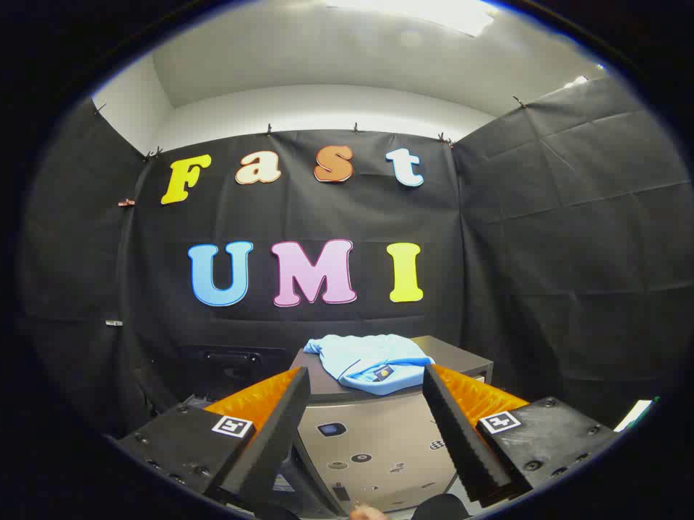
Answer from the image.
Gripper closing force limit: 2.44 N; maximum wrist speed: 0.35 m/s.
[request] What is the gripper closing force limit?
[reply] The gripper closing force limit is 2.44 N.
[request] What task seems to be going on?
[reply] Picking up or folding a garment
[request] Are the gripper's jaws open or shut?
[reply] Open
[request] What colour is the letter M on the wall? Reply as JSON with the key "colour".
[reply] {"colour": "pink"}
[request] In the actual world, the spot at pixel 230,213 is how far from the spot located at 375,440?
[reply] 43.4 inches
